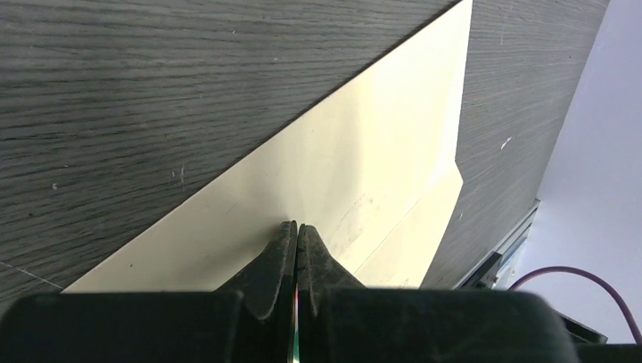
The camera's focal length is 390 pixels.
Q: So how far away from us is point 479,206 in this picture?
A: Around 37.2 centimeters.
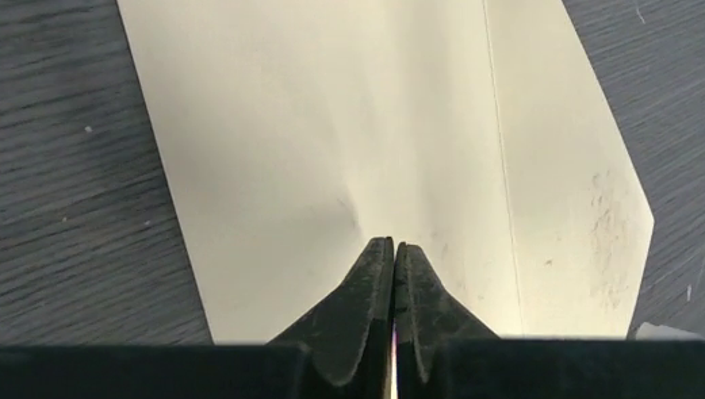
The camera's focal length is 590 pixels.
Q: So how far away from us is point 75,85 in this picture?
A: Around 13.4 centimeters.
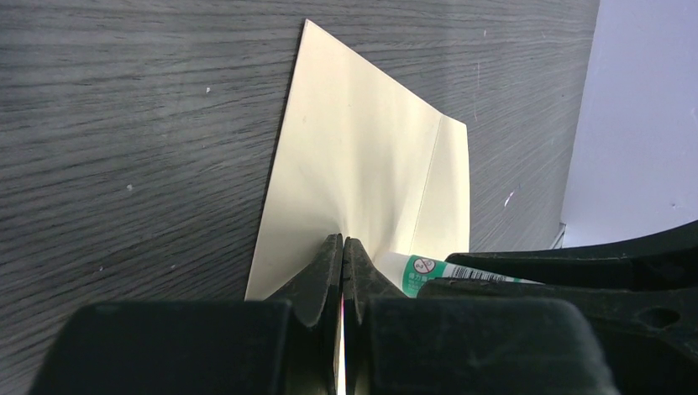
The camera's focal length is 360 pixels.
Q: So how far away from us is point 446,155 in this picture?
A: Around 21.6 centimeters.
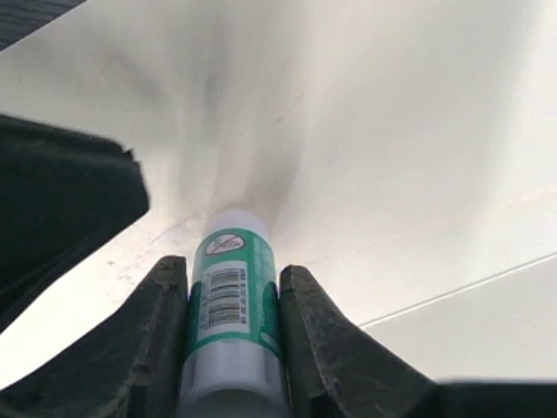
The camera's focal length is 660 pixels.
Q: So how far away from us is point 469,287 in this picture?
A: Around 17.7 centimeters.
